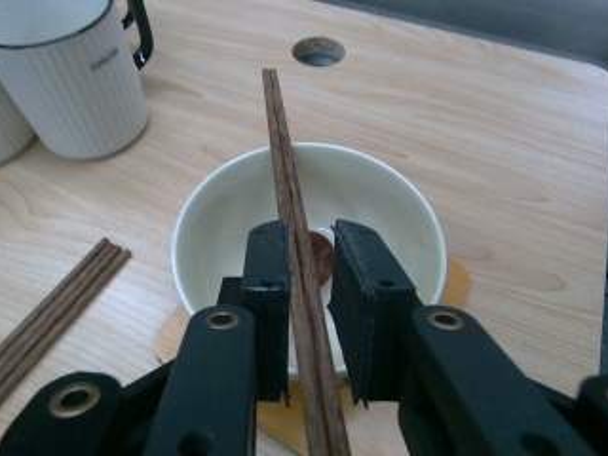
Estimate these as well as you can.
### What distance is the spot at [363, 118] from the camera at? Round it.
~13 in

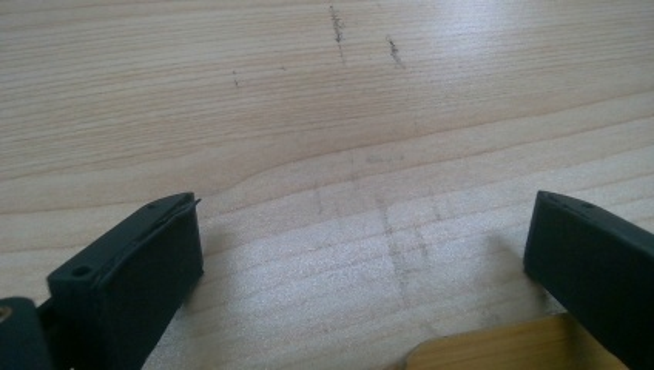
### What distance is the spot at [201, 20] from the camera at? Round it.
~6 in

